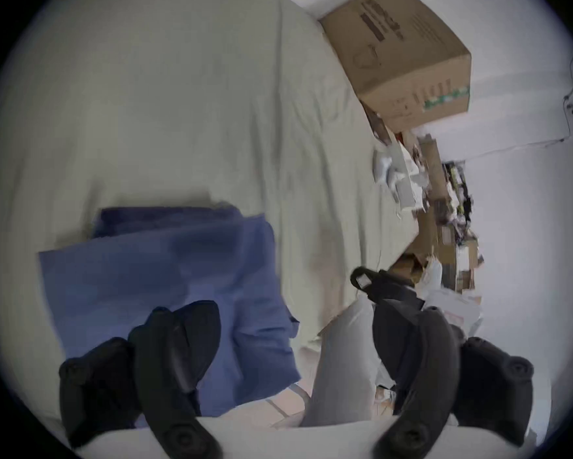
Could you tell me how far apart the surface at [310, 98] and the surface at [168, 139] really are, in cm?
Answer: 31.5
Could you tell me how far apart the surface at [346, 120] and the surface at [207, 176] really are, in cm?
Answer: 43.9
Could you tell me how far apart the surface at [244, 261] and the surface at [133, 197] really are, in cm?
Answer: 13.3
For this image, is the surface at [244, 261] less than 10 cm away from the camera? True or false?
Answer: False
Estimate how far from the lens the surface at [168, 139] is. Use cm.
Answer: 15.6
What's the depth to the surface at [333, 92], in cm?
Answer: 43.0
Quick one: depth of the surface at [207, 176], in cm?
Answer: 18.5
